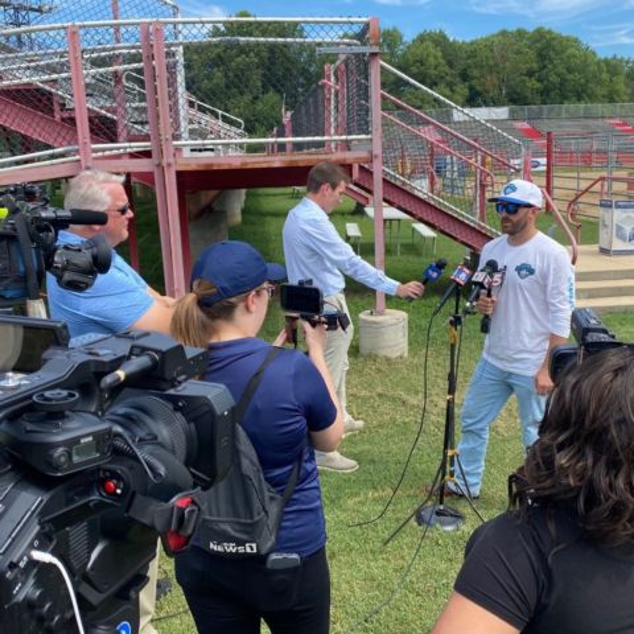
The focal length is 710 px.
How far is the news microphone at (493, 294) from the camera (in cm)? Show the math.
Edge pixels: (499, 268), (481, 333)
True size parallel to the image plane: about 37.7 cm
Size in pixels = sqrt((499 - 481)^2 + (333 - 268)^2) = 67 px
Distance = focal length * true size / size in pixels = 710 * 37.7 / 67 = 399.5 cm
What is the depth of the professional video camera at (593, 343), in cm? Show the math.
Edge pixels: (552, 379), (633, 342)
True size parallel to the image plane: about 19.2 cm
Size in pixels = sqrt((633 - 552)^2 + (379 - 342)^2) = 89 px
Distance = focal length * true size / size in pixels = 710 * 19.2 / 89 = 153.2 cm
